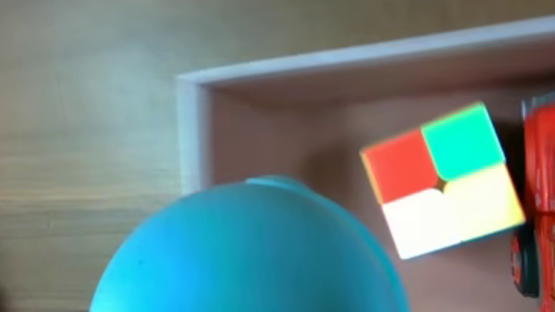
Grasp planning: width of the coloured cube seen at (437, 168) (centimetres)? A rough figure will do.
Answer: About 5 cm, judging by the image.
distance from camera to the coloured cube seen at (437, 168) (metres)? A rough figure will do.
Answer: 0.20 m, roughly.
